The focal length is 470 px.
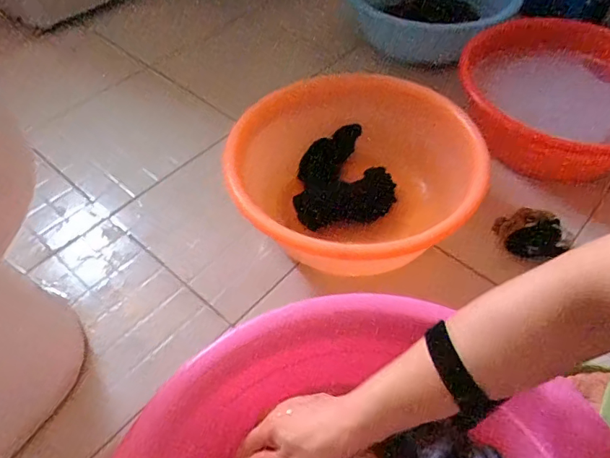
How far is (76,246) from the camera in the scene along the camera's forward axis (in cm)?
76.1

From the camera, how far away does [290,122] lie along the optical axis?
83.8cm

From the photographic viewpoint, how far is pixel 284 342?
0.49m

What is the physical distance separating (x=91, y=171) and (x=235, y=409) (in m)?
0.56

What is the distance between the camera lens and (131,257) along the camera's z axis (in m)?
0.73

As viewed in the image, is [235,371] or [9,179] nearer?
[235,371]

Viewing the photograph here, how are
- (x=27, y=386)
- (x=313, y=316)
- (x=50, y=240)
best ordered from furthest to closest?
(x=50, y=240) → (x=27, y=386) → (x=313, y=316)

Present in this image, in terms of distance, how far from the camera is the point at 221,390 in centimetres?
48.5

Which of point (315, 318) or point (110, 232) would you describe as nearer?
point (315, 318)

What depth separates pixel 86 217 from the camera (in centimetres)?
79.3

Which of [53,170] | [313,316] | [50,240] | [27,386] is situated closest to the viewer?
[313,316]

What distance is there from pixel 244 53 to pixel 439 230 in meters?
0.57

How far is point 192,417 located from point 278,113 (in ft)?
1.75

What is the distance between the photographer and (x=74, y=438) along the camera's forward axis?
1.921 feet

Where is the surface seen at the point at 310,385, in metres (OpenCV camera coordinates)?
(0.006, 0.167, 0.498)

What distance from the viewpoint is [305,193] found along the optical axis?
30.56 inches

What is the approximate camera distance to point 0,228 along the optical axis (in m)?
0.59

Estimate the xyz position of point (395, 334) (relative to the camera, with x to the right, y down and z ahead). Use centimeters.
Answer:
(9.5, 11.1, 48.6)

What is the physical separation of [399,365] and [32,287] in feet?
1.62

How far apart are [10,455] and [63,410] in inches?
2.65

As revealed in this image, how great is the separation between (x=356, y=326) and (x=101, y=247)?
18.52 inches

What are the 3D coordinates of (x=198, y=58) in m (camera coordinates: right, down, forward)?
(-0.218, -0.350, 0.967)
